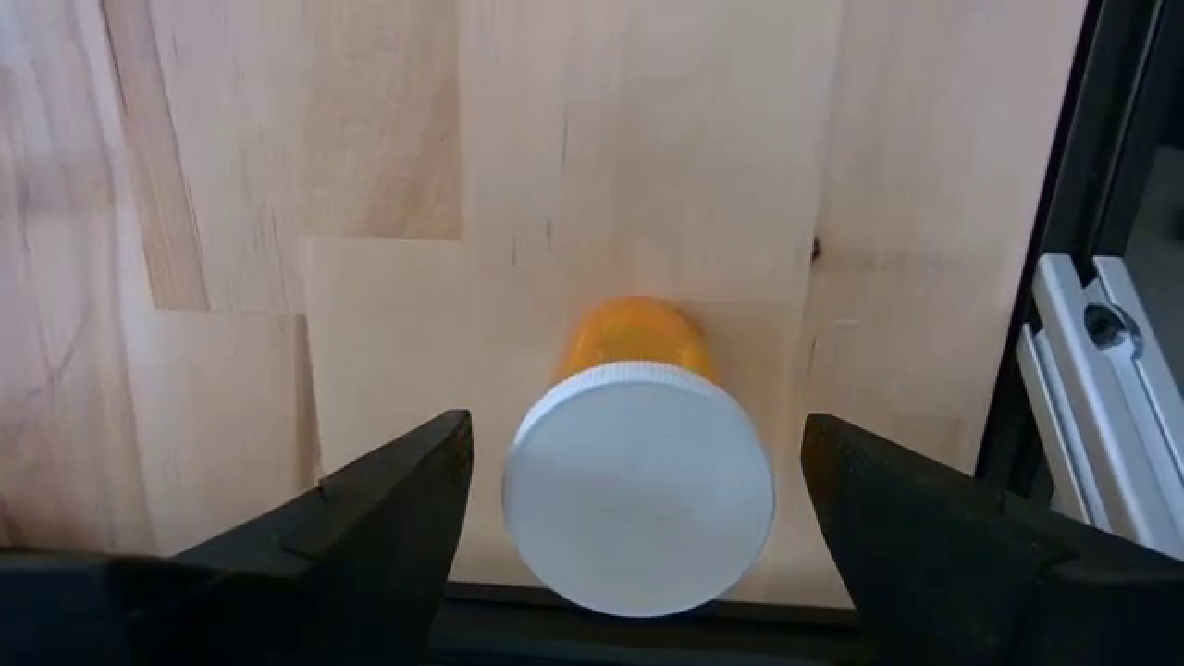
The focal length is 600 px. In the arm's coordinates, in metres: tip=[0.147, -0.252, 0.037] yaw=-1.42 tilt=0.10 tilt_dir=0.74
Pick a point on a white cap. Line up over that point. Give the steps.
White cap: pixel (639, 478)
Where the gripper would land: (651, 442)
Gap right in the picture ≈ -0.003 m
Gap up in the picture ≈ 0.002 m
Picture right, in the arm's axes = (cos(yaw), sin(yaw)) = (cos(-1.42), sin(-1.42)) = (0.150, -0.989)
Picture up, in the arm's axes = (-sin(yaw), cos(yaw)) = (0.989, 0.150)
Move = gap right × picture right + gap up × picture up = -0.003 × (0.150, -0.989) + 0.002 × (0.989, 0.150) = (0.002, 0.003) m
New position = tip + move = (0.147, -0.252) + (0.002, 0.003) = (0.149, -0.249) m
Length of the move = √(0.002² + 0.003²) = 0.004 m
Lined up before moving (within 0.02 m)? 0.004 < 0.02, so yes
